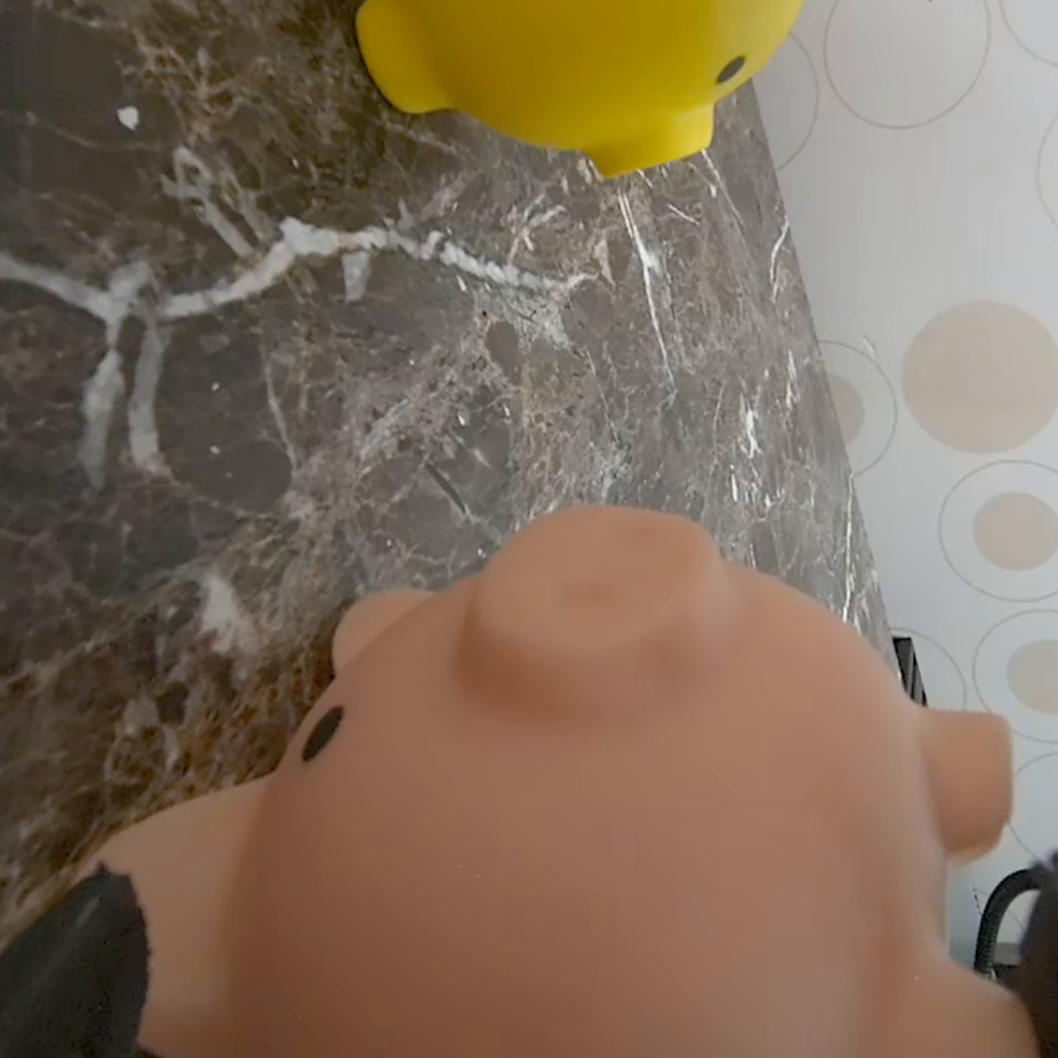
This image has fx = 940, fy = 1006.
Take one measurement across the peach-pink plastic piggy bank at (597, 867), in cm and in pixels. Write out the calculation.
Actual span: about 9.6 cm
Edges: (112, 867), (945, 867)
Apparent span = 945 - 112 = 833 px
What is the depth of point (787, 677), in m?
0.106
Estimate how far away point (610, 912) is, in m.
0.087
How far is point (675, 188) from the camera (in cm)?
40.8
